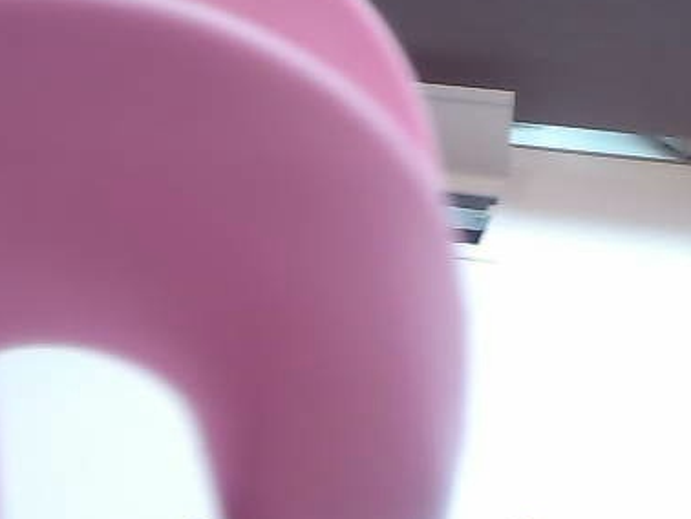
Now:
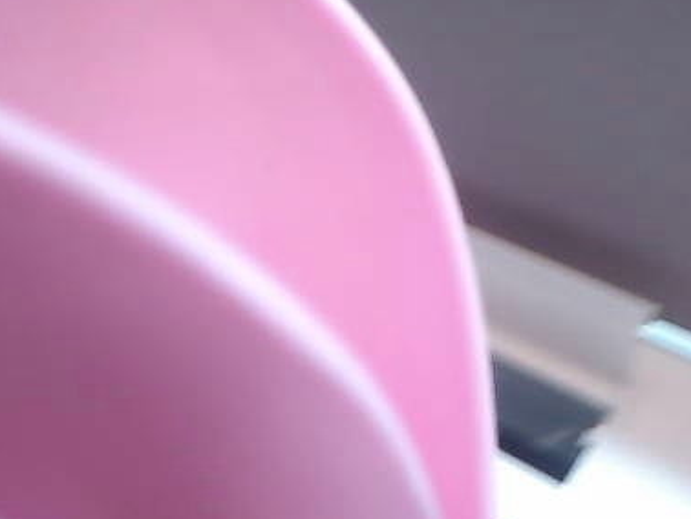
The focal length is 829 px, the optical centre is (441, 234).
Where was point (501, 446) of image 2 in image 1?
hidden
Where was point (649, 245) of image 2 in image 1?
[497, 45]
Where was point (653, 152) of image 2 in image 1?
out of view
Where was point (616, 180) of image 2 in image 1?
out of view
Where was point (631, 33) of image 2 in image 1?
out of view
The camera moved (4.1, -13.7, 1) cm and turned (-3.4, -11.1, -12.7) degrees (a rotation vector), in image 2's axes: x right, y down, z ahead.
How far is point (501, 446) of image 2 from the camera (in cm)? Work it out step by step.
Match in image 1: hidden, so can't triangulate
Depth ~ 45.2 cm
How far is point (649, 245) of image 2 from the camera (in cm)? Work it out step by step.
Match in image 1: (497, 45)
Lens distortion: small
With the camera's turn undone = (497, 45) rotated by (3.4, 11.1, 12.7) degrees = (712, 21)
Disparity in y = 21 - 245 = -224 px
Pixels from centre = 21 - 234 = -213 px
Depth = (focal length * move down - pixels from centre * move ahead) / disparity = (829 * (-13.7) - (-213) * 1) / (-224) = (-11357.3 - (-213)) / (-224) = -11144.3 / (-224) = 49.8 cm
